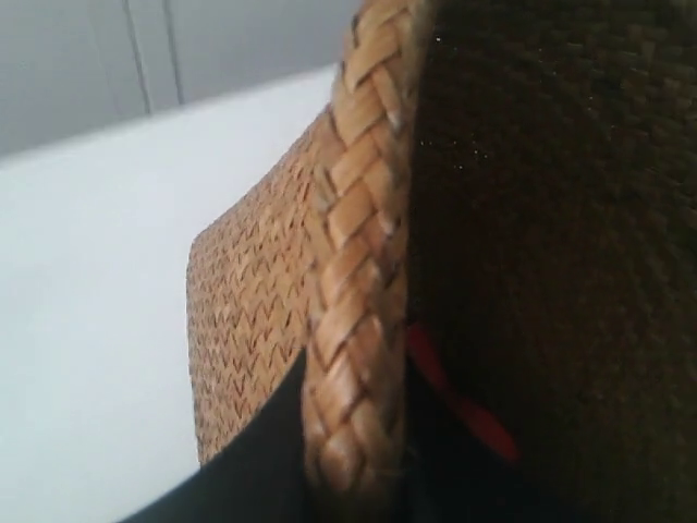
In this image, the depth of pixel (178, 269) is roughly 20.4 in.
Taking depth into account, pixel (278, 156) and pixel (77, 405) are 13.2 in apart.
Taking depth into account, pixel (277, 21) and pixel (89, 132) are 11.6 in apart.
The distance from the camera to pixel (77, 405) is 16.8 in.
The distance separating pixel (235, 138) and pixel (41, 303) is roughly 11.0 in.
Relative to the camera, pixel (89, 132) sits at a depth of 25.7 in.
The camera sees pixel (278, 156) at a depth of 25.0 in.
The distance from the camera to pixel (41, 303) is 19.0 in.
